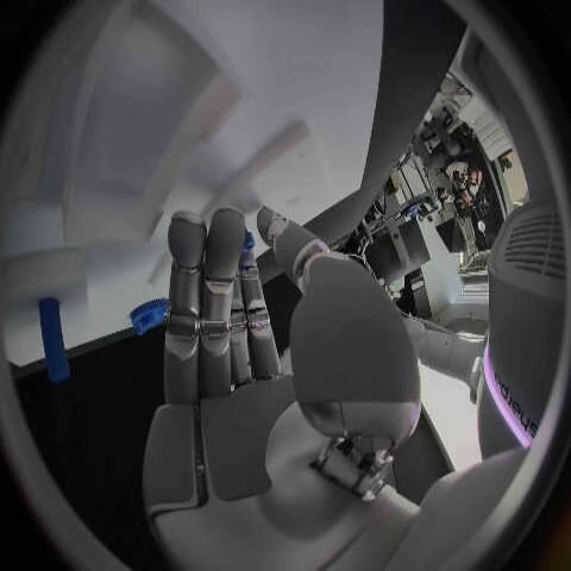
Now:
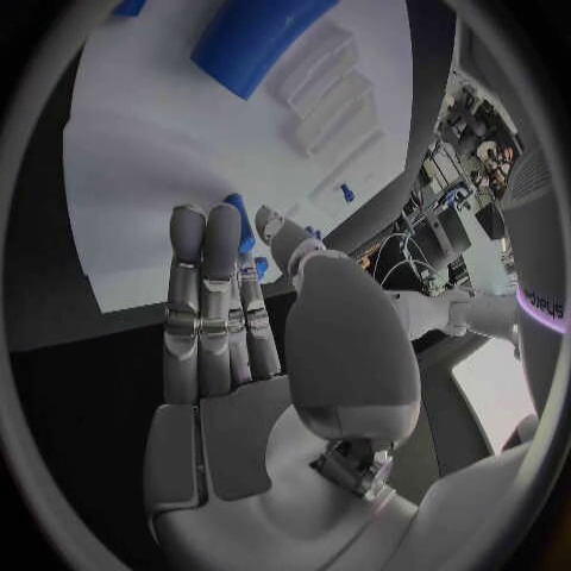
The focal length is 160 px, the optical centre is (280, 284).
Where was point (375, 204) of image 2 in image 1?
[319, 223]
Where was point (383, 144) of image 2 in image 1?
[316, 149]
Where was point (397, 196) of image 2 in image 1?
[352, 213]
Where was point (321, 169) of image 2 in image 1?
[180, 207]
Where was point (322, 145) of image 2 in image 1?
[149, 177]
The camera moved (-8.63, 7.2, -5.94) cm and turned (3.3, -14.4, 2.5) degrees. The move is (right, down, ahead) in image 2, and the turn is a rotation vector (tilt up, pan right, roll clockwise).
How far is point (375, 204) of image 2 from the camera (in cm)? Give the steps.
Same point in image 1: (319, 223)
Lens distortion: too large to triangulate
Estimated depth ~ 31.5 cm
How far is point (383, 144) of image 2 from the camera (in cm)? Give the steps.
Same point in image 1: (316, 149)
Lens distortion: too large to triangulate
Estimated depth ~ 14.8 cm
